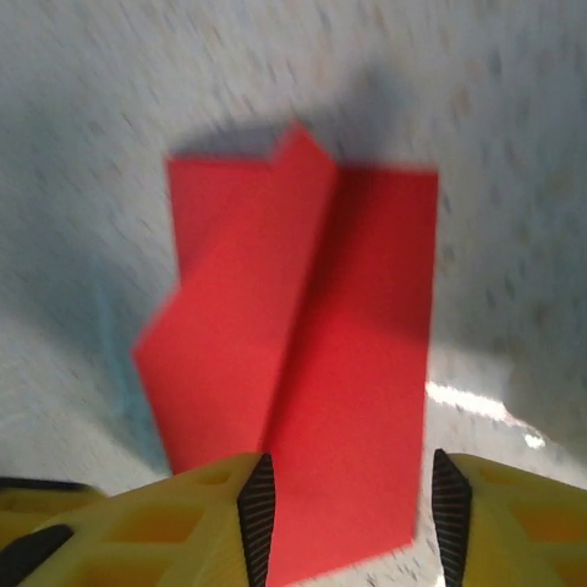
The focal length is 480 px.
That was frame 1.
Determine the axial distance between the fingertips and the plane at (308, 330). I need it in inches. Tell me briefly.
About 1.8 inches, forward only.
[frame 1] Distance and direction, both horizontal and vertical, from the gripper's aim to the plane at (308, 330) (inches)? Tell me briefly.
Go 0.5 inches to the left and 0.2 inches up.
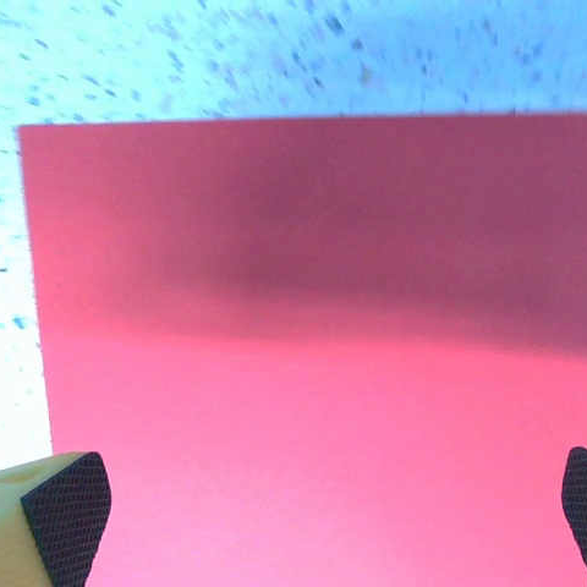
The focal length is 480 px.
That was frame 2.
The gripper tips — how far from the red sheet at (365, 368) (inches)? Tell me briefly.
1.9 inches in a straight line.
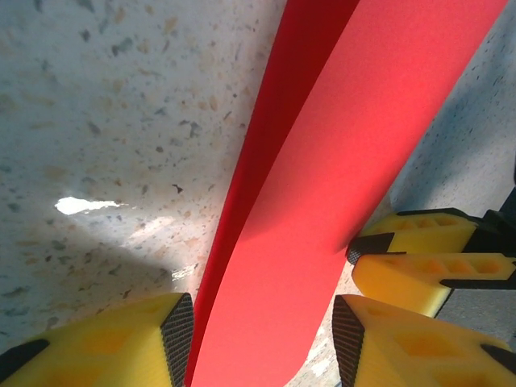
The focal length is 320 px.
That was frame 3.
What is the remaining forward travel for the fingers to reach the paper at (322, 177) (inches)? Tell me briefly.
About 1.3 inches, forward only.
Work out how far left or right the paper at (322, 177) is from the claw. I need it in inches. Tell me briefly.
Maybe 0.8 inches to the right.
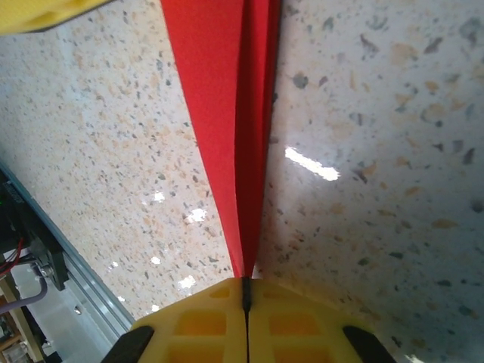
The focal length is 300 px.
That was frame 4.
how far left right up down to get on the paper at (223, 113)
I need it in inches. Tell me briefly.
You'd go 0.3 inches to the left and 2.1 inches up.
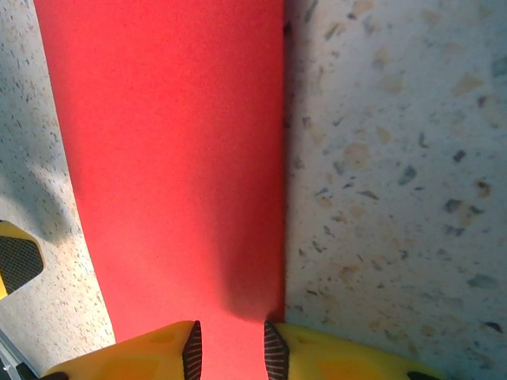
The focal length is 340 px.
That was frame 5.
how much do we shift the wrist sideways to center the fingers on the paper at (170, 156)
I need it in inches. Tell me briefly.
Maybe 0.7 inches to the left.
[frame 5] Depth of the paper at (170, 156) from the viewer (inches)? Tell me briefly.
It's roughly 3.7 inches from the lens.
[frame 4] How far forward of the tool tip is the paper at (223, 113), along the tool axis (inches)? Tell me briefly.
Approximately 0.4 inches.
